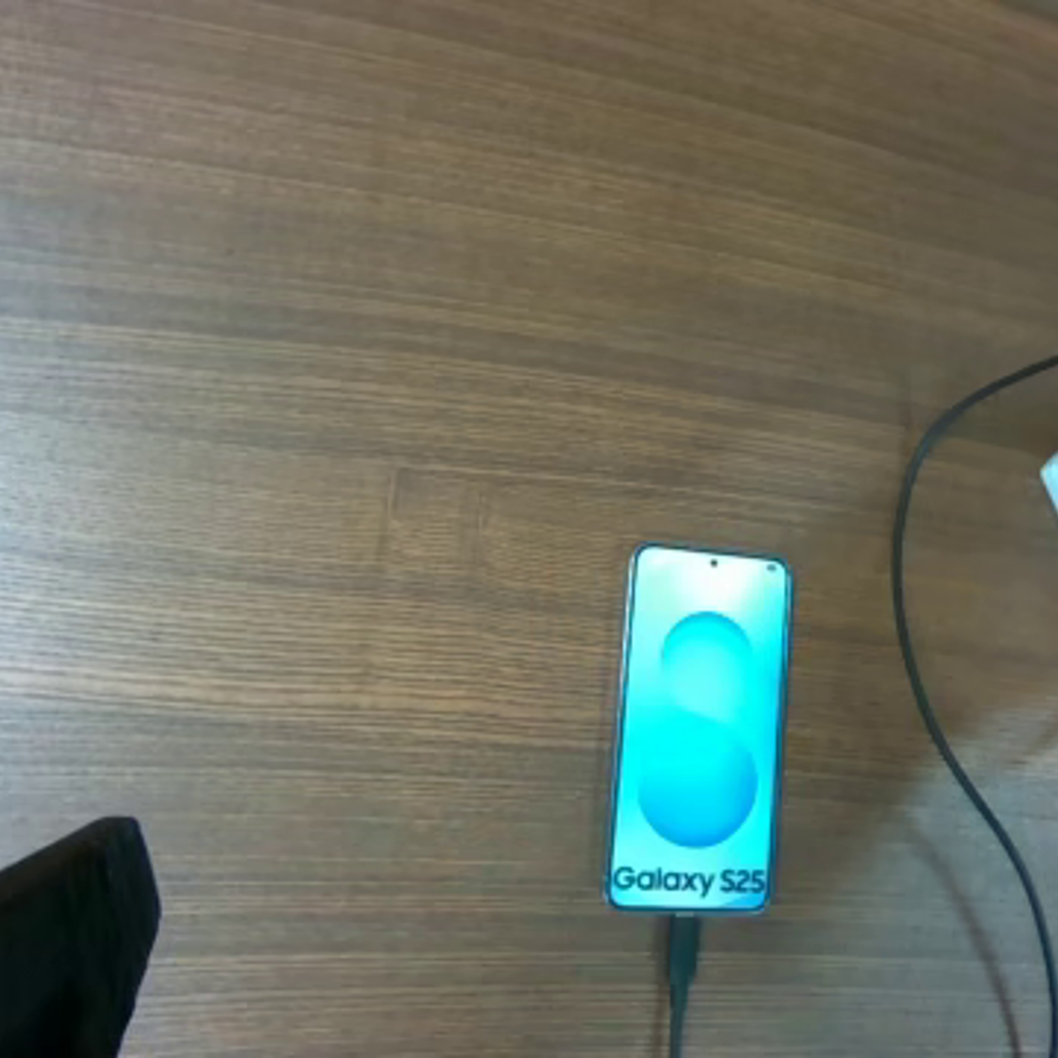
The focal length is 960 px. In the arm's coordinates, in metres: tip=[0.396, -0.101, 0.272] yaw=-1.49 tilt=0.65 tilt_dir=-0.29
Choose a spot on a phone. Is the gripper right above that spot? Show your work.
Phone: pixel (712, 598)
Where the gripper would land: (423, 719)
Error right in the picture ≈ 0.116 m
Error up in the picture ≈ 0.049 m
Picture right, in the arm's axes = (cos(yaw), sin(yaw)) = (cos(-1.49), sin(-1.49)) = (0.081, -0.997)
Picture up, in the arm's axes = (-sin(yaw), cos(yaw)) = (0.997, 0.081)
Move = error right × picture right + error up × picture up = 0.116 × (0.081, -0.997) + 0.049 × (0.997, 0.081) = (0.058, -0.112) m
Goal = tip + move = (0.396, -0.101) + (0.058, -0.112) = (0.454, -0.213) m
Length of the move = √(0.058² + (-0.112)²) = 0.126 m
Lined up (within 0.02 m)? 0.126 ≥ 0.02, so no
